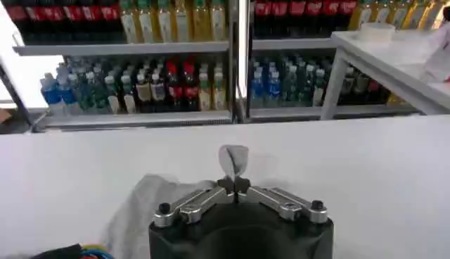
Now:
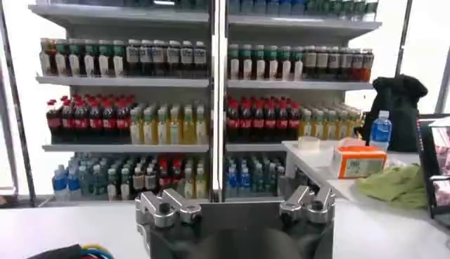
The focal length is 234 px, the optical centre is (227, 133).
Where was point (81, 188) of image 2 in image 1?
[78, 101]
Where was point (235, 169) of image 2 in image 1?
[262, 73]
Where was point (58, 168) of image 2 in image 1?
[44, 77]
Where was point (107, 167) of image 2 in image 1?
[103, 74]
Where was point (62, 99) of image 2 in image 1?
out of view
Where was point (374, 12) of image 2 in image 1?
out of view
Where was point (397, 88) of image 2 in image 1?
out of view
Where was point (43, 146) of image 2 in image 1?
[14, 49]
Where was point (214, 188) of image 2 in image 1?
[237, 96]
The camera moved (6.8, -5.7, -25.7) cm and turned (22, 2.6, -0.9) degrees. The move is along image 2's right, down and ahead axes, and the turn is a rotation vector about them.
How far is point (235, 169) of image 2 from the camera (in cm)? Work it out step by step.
In image 1: (262, 73)
Lens distortion: small
Without the rotation = (262, 73) rotated by (-22, -2.6, 0.9) degrees = (251, 165)
Parallax in x = 251 - 235 = 16 px
Pixels from centre = 251 - 227 = 24 px
Depth = (focal length × move right - pixels from centre × move ahead) / parallax = (234 × 6.8 - 24 × (-25.7)) / 16 = (1591.2 - (-616.8)) / 16 = 2208 / 16 = 138.0 cm
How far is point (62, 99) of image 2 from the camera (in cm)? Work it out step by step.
In image 1: out of view, so can't triangulate
Estimated depth ≈ 129.6 cm
